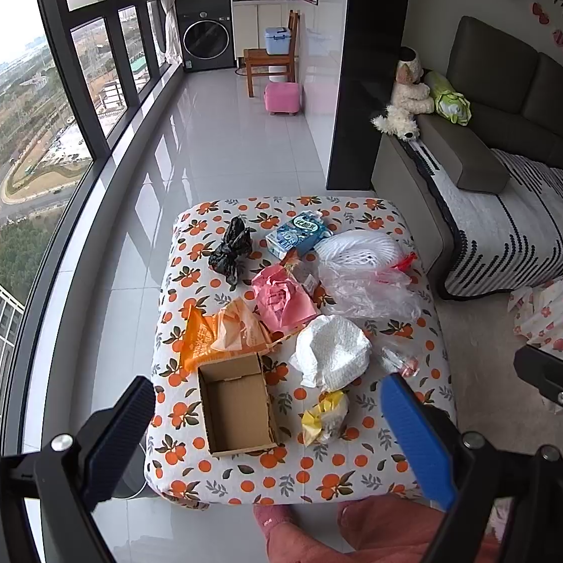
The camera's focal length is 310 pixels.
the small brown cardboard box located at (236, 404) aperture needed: 105 millimeters
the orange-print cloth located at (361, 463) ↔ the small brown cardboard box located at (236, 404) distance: 219 millimeters
